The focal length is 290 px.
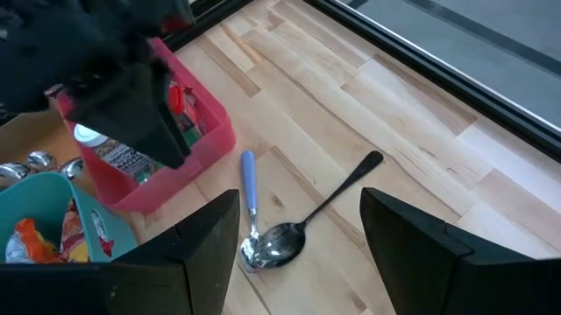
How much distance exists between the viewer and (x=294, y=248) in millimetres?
324

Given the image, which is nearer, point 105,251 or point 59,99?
point 105,251

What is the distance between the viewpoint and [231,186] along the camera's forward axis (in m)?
0.393

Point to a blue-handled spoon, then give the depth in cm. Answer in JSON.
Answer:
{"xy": [249, 188], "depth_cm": 37.7}

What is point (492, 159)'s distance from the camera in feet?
1.118

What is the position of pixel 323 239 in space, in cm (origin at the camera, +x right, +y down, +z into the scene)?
(5.2, 9.8, 33.8)

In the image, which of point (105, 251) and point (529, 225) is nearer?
point (105, 251)

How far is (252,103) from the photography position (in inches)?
17.78

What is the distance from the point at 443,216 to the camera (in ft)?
1.060

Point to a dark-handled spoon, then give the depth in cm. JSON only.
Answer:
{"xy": [337, 194], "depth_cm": 35.8}

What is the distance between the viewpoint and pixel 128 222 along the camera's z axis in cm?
39.5

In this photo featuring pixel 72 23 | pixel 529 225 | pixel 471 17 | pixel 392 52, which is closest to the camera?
pixel 72 23

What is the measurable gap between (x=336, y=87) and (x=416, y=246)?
0.384 metres

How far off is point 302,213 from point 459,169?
19.7cm

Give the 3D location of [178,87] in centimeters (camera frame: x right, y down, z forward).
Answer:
(-13.4, -9.3, 38.1)

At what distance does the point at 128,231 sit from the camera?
14.53 inches

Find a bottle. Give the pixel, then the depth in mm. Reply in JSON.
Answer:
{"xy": [118, 153], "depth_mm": 368}

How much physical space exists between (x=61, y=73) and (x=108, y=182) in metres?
0.282

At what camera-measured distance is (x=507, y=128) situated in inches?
13.89

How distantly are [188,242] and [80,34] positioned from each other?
0.128m
